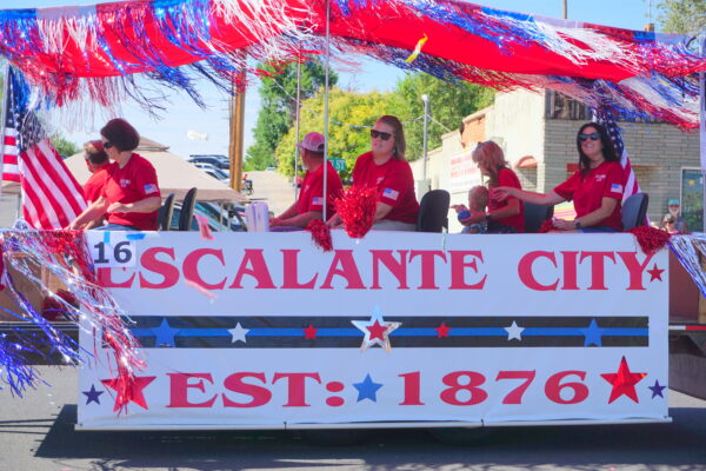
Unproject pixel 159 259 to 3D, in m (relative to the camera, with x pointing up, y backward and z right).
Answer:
(-0.14, -5.40, -1.15)

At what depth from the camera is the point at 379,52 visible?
629cm

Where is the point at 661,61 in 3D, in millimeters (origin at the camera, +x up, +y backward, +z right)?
(1114, -5855, 1983)

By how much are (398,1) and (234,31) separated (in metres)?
0.99

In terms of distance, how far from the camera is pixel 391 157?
635cm

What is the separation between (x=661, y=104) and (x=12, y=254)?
14.1 feet

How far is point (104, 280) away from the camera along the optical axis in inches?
210

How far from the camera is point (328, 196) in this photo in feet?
20.9

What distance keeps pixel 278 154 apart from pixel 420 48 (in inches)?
1157

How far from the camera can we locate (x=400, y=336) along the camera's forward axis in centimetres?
552

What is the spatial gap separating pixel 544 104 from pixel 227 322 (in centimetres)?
1409

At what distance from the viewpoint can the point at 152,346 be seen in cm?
538

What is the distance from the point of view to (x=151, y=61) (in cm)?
557

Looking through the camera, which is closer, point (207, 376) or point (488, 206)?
point (207, 376)

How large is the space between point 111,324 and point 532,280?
2.54m

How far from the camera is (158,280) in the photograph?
5.39m

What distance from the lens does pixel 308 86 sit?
14.4 metres

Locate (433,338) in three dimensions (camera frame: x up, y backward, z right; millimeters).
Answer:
(-627, -5555, 491)

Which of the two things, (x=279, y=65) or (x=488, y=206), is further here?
(x=488, y=206)

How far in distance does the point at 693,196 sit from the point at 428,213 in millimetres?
14712
